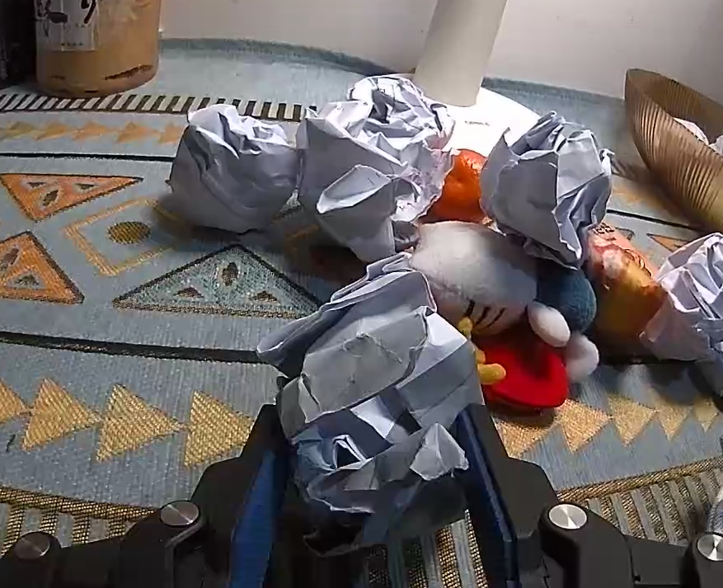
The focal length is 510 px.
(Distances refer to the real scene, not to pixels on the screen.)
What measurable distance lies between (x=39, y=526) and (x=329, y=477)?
0.093m

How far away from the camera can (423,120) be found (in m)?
0.245

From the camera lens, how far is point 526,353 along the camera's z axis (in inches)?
7.20

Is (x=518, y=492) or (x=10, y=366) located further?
(x=10, y=366)

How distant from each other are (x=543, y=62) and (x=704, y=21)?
0.196 metres

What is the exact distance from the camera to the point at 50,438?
133mm

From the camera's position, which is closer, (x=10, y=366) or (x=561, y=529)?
(x=561, y=529)

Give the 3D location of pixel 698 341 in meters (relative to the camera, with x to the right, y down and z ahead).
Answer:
(0.146, 0.021, 0.184)

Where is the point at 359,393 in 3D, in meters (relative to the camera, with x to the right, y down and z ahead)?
(-0.001, 0.020, 0.101)

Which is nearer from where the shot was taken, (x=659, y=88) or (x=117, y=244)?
(x=117, y=244)

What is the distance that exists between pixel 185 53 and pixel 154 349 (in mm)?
301

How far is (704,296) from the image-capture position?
18.3 centimetres

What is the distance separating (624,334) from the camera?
0.640 ft

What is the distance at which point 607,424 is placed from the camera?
18.2cm

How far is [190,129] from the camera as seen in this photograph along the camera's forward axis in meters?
0.184

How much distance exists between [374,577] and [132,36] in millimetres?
338

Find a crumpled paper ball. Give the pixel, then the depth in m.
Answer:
(377,398), 0.102 m

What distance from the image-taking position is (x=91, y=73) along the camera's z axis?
0.284 meters
